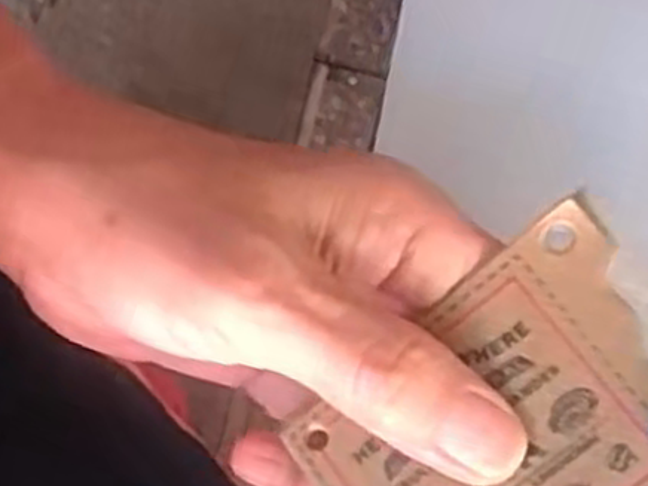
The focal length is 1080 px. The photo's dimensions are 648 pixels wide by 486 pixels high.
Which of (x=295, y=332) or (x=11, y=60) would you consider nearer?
(x=295, y=332)

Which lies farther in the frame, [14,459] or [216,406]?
[216,406]

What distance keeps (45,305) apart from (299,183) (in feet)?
0.229

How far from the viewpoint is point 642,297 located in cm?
22.3

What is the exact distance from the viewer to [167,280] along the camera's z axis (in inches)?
8.31

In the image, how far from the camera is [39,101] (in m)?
0.241

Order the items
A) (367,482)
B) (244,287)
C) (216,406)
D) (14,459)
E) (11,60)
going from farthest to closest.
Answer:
(216,406) → (14,459) → (11,60) → (367,482) → (244,287)

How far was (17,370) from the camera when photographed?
1.308ft

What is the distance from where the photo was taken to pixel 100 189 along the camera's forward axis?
219 millimetres

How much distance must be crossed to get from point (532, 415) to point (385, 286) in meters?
0.040

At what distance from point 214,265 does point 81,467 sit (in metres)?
0.238

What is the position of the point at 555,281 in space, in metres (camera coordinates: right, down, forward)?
(0.048, 0.008, 0.227)

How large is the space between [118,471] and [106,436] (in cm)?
1.5

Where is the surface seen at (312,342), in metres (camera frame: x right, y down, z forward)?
(-0.002, 0.019, 0.209)

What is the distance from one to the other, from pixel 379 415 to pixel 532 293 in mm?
42

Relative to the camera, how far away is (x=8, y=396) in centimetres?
39.5

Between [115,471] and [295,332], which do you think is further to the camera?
[115,471]

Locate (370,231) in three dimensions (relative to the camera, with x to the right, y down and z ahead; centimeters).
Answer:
(1.0, -0.2, 22.4)

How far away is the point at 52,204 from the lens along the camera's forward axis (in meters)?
0.222

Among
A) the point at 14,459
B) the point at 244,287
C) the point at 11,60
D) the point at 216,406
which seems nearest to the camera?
the point at 244,287

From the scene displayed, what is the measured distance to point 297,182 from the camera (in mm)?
224

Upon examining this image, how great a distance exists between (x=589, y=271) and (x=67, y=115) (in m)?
0.117

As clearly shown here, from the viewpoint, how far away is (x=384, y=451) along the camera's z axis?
9.01 inches
